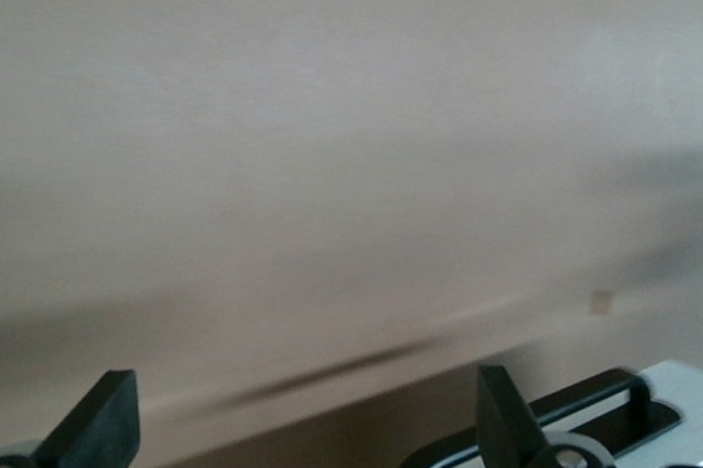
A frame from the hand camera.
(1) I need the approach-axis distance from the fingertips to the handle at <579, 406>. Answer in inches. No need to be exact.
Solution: 6 in more.
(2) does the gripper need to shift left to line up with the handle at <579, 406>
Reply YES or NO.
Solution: NO.
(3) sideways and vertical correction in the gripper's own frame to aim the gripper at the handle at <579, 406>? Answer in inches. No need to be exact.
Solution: You'd move 6 in right and 4 in down.
